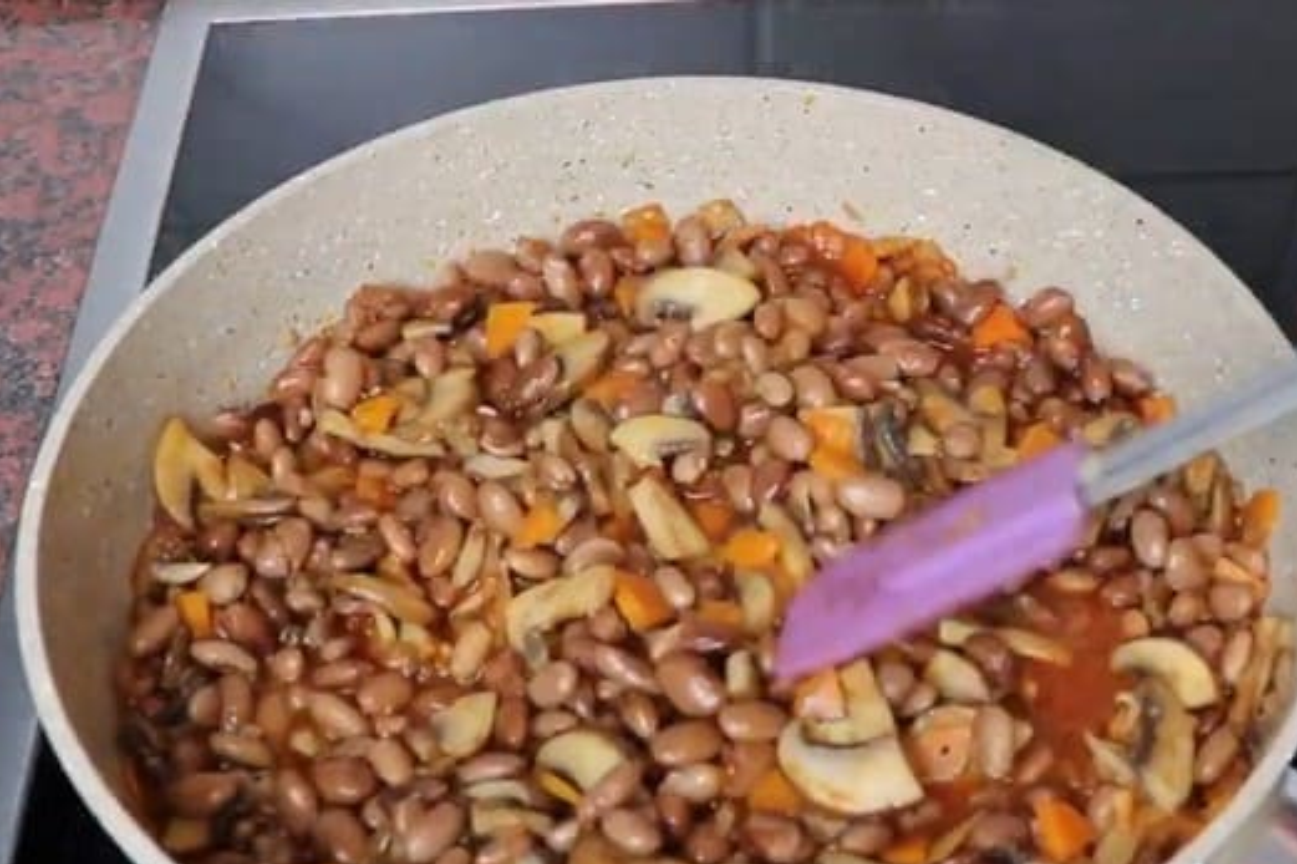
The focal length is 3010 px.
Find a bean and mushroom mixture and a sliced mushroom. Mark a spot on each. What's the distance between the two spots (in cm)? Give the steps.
Bean and mushroom mixture: pixel (616, 621), depth ≈ 64.6 cm
Sliced mushroom: pixel (847, 773), depth ≈ 61.9 cm
Difference in the image plane ≈ 5.8 cm
Depth difference = 64.6 - 61.9 = 2.7 cm
Total distance = √(difference in the image plane² + depth difference²) = √(5.8² + 2.7²) = 6.4 cm
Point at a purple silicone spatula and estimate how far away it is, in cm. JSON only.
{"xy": [1044, 509], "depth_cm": 58.2}
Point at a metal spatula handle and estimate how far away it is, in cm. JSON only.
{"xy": [1258, 404], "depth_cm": 56.2}
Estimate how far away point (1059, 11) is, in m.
0.841
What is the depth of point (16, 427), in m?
0.714
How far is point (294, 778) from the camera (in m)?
0.620
